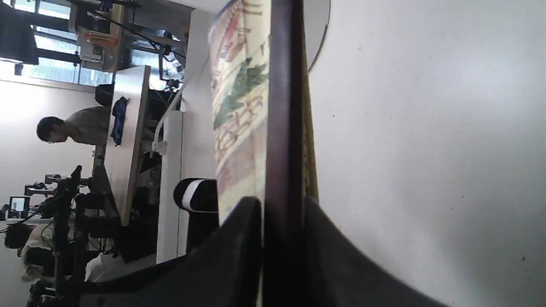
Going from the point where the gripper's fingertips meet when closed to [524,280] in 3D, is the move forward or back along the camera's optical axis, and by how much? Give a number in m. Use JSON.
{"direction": "forward", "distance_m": 0.095}

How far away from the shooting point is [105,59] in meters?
3.215

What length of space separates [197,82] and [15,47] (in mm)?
2951

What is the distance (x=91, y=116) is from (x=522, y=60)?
3.254 m

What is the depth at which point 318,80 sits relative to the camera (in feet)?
1.370

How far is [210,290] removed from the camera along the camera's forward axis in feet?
0.215

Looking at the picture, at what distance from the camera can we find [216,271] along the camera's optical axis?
0.241 feet

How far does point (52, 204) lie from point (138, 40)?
169.5 cm

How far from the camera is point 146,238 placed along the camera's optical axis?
1.963 meters

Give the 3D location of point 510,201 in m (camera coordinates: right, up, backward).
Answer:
(0.135, -0.040, -0.226)

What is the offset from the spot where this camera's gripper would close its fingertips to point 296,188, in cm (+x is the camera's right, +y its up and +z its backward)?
(0.5, 1.5, 1.8)

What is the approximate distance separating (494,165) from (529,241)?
0.152ft

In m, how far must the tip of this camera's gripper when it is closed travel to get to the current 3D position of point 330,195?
0.265

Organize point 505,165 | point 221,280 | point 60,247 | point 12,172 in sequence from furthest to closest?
1. point 12,172
2. point 60,247
3. point 505,165
4. point 221,280

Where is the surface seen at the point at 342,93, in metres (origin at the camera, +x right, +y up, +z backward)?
(0.063, 0.038, -0.377)

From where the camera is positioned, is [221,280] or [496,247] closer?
[221,280]

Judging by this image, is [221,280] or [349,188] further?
[349,188]

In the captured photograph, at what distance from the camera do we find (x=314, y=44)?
0.413 metres

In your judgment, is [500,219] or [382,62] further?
[382,62]

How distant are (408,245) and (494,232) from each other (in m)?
0.069

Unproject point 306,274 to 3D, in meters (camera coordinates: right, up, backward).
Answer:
(0.007, -0.033, -0.090)

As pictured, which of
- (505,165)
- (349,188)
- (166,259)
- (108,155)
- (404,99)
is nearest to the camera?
(505,165)

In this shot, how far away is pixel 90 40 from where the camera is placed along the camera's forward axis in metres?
3.053

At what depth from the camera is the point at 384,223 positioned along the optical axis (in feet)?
1.026

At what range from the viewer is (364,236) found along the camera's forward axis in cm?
33.3

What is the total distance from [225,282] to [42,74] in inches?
172.01

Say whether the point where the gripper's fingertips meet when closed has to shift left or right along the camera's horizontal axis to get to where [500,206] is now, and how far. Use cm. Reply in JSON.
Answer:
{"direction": "right", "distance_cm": 13.2}
